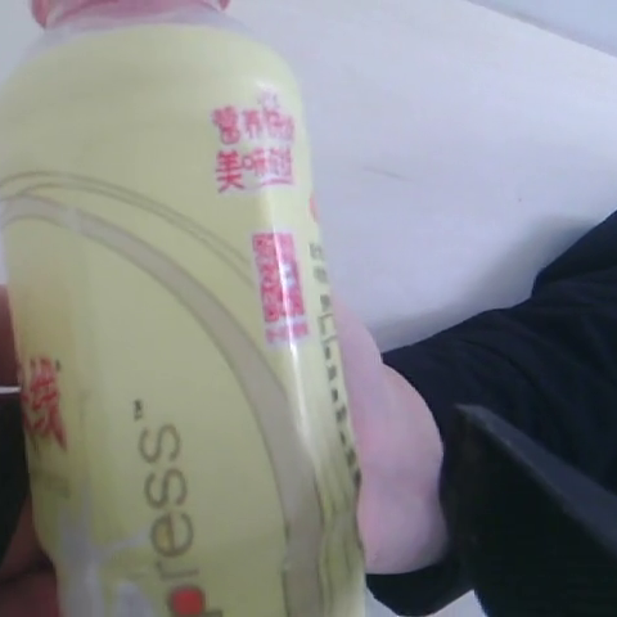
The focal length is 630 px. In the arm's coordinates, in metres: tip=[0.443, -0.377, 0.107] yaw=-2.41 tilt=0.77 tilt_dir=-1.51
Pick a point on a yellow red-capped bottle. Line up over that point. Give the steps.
Yellow red-capped bottle: at (175, 321)
Spot straight below the gripper: (50, 436)
Error right in the image ≈ -0.028 m, after correcting for the viewing angle (in raw pixels, the point is right of the landing spot)
Error up in the image ≈ 0.018 m
Image right, in the arm's axes = (cos(yaw), sin(yaw)) = (cos(-2.41), sin(-2.41)) = (-0.744, -0.668)
Image up, in the arm's axes = (-sin(yaw), cos(yaw)) = (0.668, -0.744)
Move = error right · image right + error up · image up = -0.028 · (-0.744, -0.668) + 0.018 · (0.668, -0.744) = (0.033, 0.005) m
Target = tip + move = (0.443, -0.377) + (0.033, 0.005) = (0.476, -0.372) m
Distance to move = √(0.033² + 0.005²) = 0.033 m
Already lined up (within 0.02 m)? 0.033 ≥ 0.02, so no
